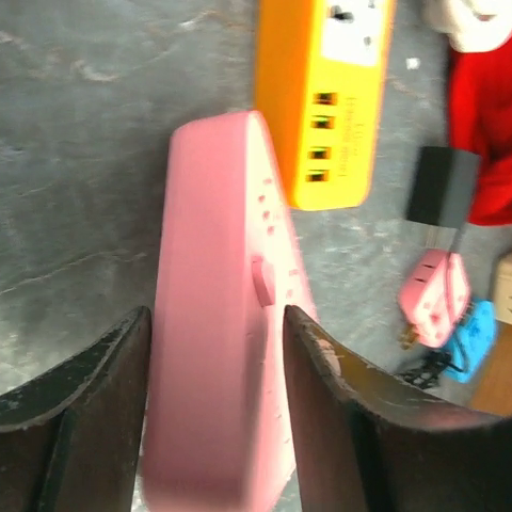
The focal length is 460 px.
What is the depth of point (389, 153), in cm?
27.3
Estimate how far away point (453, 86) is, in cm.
28.6
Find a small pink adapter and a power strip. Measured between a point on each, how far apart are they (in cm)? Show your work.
Small pink adapter: at (422, 292), depth: about 31.0 cm
Power strip: at (322, 36), depth: about 17.5 cm
Difference in the image plane: about 14.5 cm
Depth difference = 31.0 - 17.5 = 13.5 cm
Total distance = sqrt(difference in the image plane^2 + depth difference^2) = sqrt(14.5^2 + 13.5^2) = 19.8 cm
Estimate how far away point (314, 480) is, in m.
0.10
